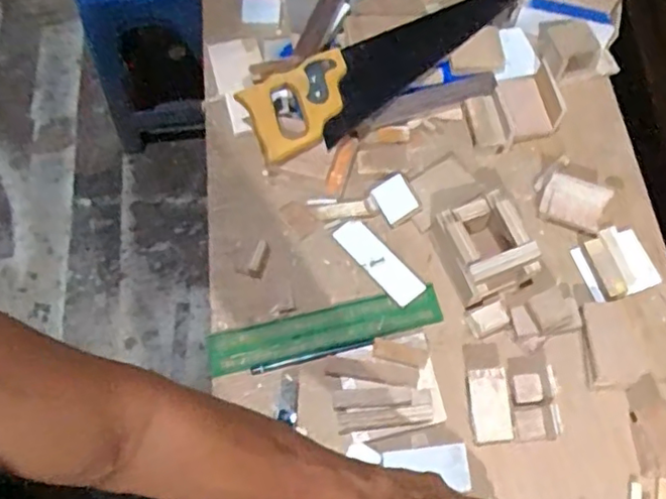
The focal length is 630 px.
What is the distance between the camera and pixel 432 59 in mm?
786

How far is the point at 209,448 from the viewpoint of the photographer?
41.1 cm

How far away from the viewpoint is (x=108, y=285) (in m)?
1.556

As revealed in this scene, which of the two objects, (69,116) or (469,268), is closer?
(469,268)

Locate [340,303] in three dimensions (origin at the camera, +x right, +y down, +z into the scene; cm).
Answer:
(1.0, 6.1, 70.3)

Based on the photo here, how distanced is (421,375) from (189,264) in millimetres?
1004

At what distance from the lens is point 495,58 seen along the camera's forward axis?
0.787 meters

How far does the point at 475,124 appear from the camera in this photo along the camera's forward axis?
2.501 ft

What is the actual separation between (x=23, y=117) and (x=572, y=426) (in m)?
1.588

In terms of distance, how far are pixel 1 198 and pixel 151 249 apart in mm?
427

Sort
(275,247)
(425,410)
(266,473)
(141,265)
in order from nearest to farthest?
(266,473), (425,410), (275,247), (141,265)

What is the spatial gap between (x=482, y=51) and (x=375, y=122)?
0.554 feet

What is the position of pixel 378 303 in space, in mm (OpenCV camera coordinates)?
(52, 61, 699)

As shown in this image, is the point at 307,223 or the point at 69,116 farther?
the point at 69,116

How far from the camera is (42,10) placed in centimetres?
165.8

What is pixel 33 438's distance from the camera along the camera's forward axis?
0.331 metres

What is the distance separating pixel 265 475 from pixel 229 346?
10.58 inches

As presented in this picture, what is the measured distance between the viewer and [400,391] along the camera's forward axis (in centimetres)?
65.1

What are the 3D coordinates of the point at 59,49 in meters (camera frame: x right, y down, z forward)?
(-0.714, -0.524, 1.709)

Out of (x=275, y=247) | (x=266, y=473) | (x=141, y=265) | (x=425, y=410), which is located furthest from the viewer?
(x=141, y=265)

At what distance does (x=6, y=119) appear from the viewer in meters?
1.719

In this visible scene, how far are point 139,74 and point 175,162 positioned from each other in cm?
28.7

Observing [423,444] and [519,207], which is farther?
[519,207]
